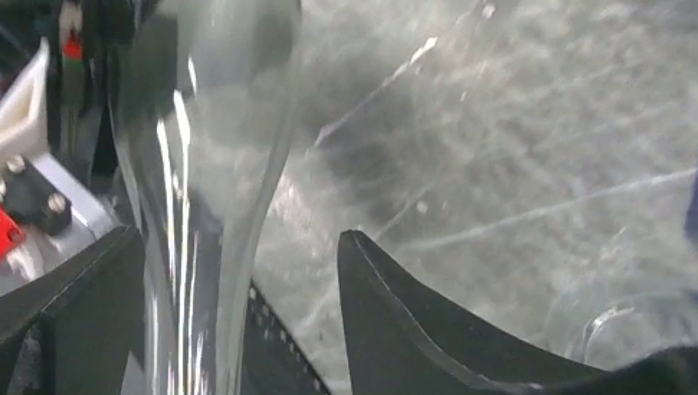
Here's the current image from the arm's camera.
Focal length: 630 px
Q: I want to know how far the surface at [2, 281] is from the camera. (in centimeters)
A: Approx. 52.8 centimeters
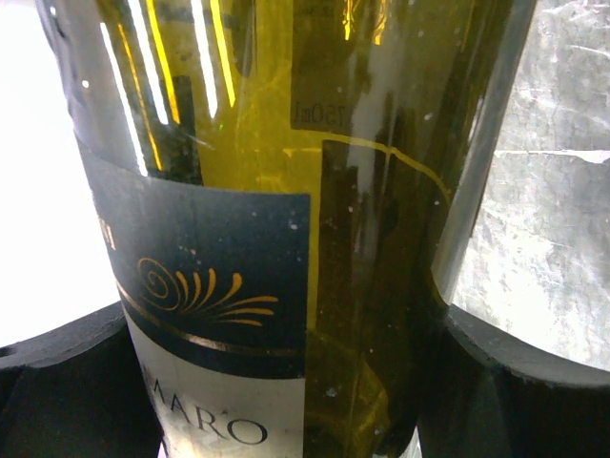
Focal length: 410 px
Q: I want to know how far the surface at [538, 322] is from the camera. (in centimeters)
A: Approx. 24.6 centimeters
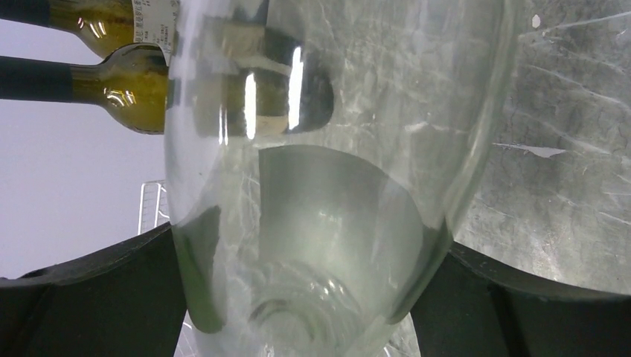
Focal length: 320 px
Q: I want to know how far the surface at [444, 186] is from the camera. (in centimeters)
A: Approx. 19.0 centimeters
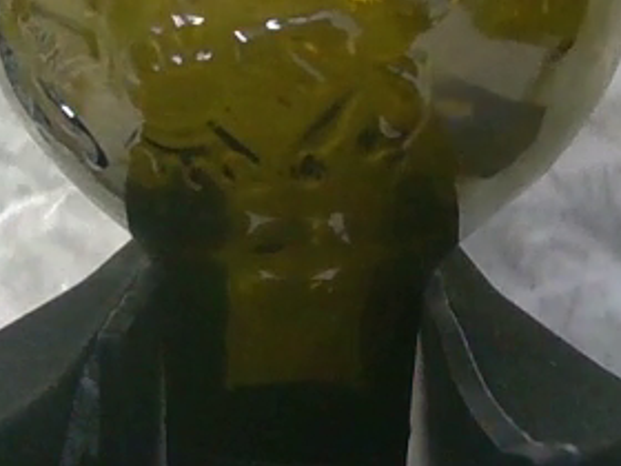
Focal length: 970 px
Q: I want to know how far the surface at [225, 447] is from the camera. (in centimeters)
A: Approx. 11.4 centimeters
